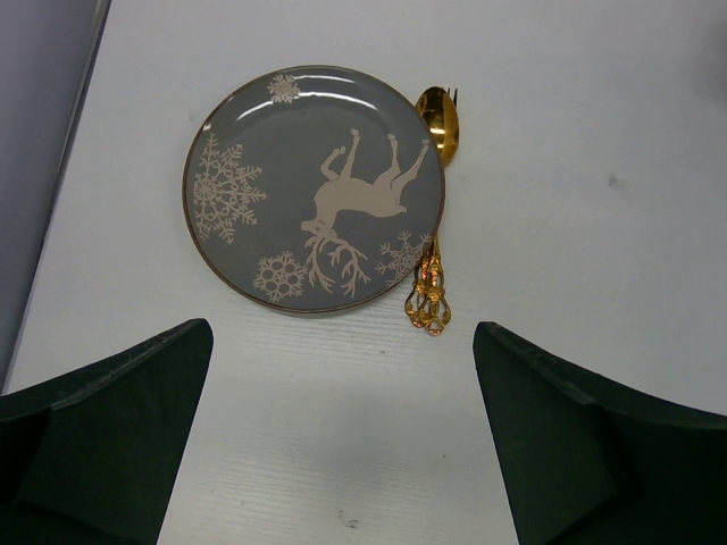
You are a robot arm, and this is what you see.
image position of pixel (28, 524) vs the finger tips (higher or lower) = lower
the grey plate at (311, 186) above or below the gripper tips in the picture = above
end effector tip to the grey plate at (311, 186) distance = 246 mm
